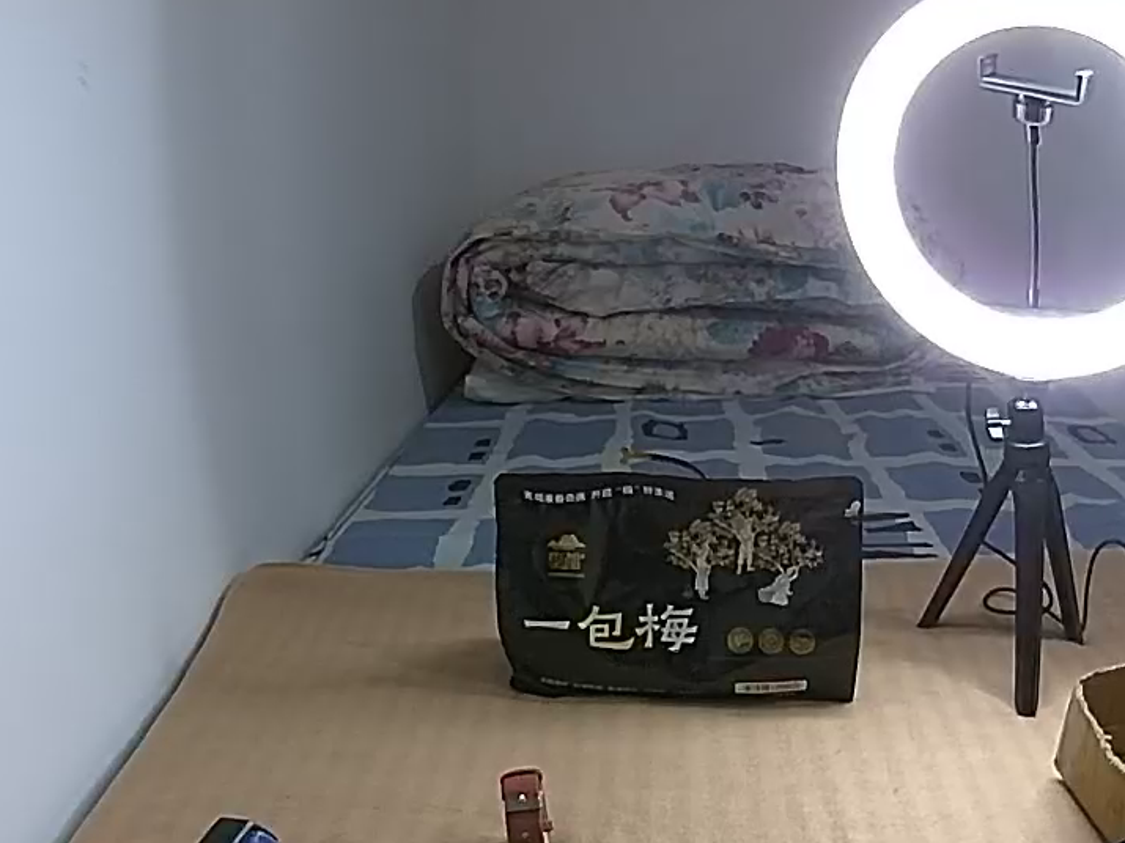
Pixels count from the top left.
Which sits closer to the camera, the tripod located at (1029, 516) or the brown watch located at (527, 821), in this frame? brown watch
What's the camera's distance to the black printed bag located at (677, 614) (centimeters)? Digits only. 62.5
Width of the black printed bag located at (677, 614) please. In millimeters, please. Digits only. 145
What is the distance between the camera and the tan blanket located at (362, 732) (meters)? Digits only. 0.595
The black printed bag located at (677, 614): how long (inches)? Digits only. 9.4
